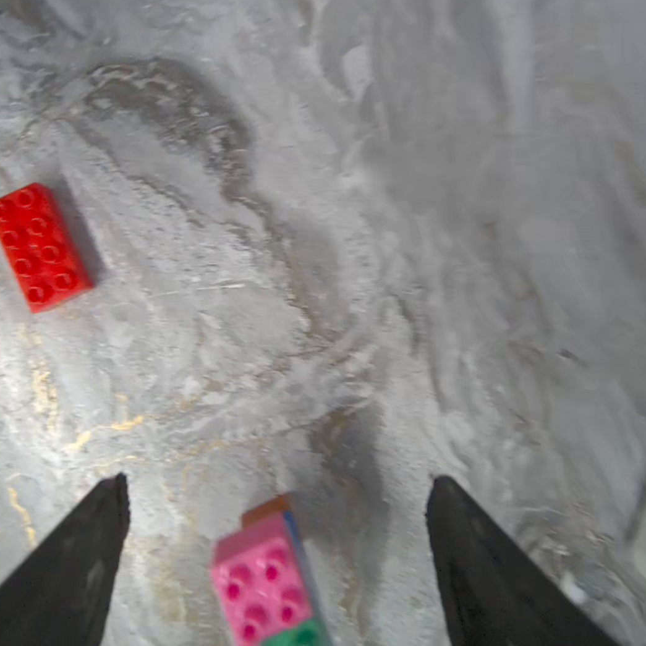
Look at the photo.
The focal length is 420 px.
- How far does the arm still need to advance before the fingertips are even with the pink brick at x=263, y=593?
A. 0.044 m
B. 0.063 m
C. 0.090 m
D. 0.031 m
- D. 0.031 m
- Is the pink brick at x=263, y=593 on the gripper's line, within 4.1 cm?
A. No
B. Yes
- A. No
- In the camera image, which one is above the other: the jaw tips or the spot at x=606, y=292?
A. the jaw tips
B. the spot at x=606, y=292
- B. the spot at x=606, y=292
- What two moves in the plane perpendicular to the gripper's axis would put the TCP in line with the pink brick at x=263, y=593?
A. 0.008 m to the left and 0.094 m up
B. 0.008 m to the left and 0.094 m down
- B. 0.008 m to the left and 0.094 m down
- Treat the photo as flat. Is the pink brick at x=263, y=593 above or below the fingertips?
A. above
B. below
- B. below
